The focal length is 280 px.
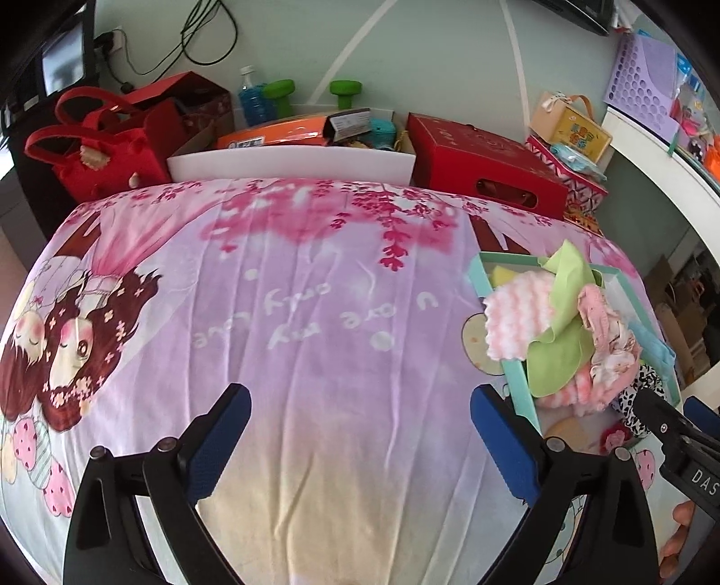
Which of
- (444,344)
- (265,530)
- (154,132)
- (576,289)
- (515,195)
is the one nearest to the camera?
(265,530)

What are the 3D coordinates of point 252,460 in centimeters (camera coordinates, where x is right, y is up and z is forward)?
(-7.0, -9.9, 15.3)

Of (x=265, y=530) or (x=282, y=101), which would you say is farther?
(x=282, y=101)

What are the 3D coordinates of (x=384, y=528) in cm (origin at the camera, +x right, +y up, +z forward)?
(1.6, -13.9, 13.5)

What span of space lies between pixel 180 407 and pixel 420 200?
358 mm

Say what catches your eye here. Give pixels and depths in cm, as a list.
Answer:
- pink printed bedsheet [315,315]: 22.7 cm
- pink-white fluffy cloth [518,311]: 19.6 cm
- white bin [293,162]: 36.3 cm
- tray [518,383]: 18.7 cm

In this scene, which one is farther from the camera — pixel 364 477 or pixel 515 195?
pixel 515 195

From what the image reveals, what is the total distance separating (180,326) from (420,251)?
0.248 m

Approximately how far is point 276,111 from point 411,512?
0.727m

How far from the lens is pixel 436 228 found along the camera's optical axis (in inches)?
12.40

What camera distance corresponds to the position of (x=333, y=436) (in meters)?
0.171

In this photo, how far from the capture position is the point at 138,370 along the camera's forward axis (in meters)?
0.172

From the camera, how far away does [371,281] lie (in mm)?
255

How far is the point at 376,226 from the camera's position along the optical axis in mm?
303

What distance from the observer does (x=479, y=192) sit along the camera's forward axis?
0.445m

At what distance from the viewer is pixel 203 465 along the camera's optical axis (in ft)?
0.212

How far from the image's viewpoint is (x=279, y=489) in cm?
14.4

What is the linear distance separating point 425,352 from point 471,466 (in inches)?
3.86
